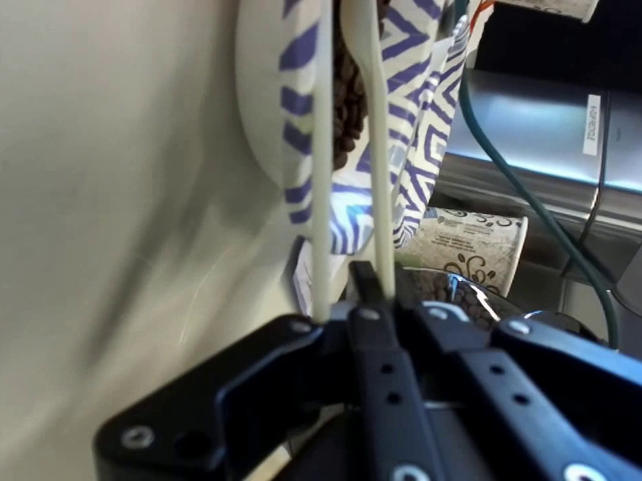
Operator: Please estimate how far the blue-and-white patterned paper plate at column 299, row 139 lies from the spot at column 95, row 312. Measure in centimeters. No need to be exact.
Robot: 7cm
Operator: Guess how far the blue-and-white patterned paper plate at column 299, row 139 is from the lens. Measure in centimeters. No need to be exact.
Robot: 12cm
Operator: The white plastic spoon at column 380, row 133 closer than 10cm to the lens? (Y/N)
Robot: N
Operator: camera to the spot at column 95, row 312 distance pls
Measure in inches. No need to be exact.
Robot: 5in
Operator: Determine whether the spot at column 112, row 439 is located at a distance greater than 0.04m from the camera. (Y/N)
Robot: Y
